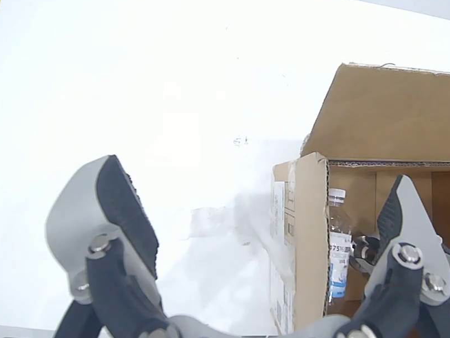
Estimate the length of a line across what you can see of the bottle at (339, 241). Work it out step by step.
Actual size ≈ 18.7 cm
Edges: (339, 305), (340, 189)
Size in the image = √((340 − 339)² + (305 − 189)²) = 116 px
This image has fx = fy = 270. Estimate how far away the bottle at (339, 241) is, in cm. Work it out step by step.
Depth = focal length × actual size ÷ size in the image = 270 × 18.7 ÷ 116 = 43.5 cm
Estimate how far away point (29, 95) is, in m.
0.39
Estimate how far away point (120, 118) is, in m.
0.41
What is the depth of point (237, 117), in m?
0.44
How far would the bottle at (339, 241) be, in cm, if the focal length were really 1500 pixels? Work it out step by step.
Depth = focal length × actual size ÷ size in the image = 1500 × 18.7 ÷ 116 = 241.8 cm
